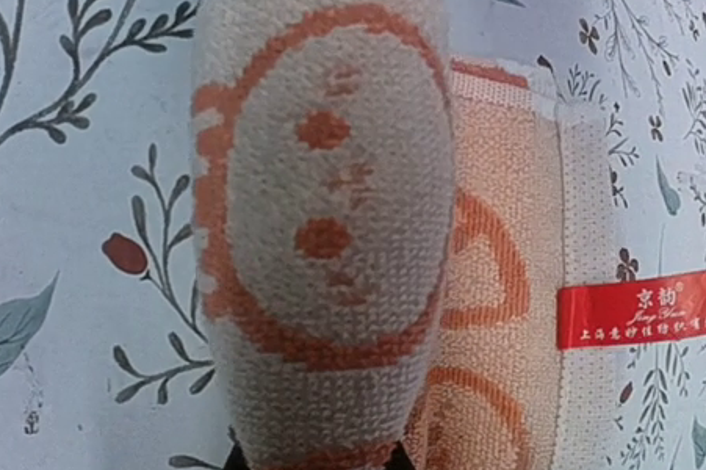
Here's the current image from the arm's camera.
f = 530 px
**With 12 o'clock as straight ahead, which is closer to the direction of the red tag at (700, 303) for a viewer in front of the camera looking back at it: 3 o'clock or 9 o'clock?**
9 o'clock.

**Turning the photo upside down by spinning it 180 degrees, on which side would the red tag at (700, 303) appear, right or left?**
Left.

